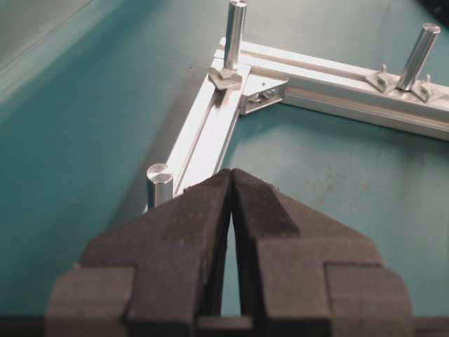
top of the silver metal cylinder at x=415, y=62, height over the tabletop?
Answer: 8.4 cm.
